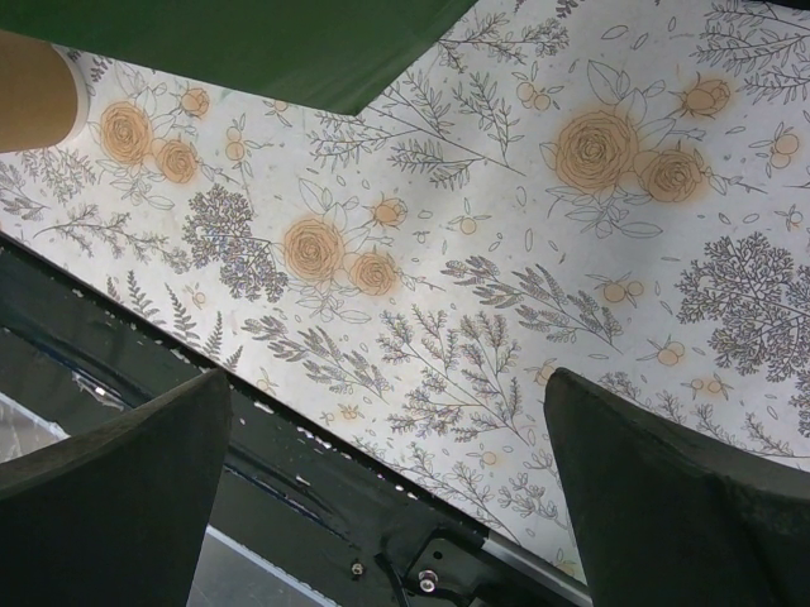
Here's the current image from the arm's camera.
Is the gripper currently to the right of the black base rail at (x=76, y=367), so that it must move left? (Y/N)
Y

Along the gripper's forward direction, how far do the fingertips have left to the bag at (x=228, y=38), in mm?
73 mm

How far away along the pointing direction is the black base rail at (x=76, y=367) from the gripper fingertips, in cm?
15.1 cm

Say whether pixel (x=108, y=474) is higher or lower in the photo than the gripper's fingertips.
Lower

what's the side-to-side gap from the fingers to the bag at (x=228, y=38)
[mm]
Left 44 mm

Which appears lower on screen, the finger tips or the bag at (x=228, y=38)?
The finger tips

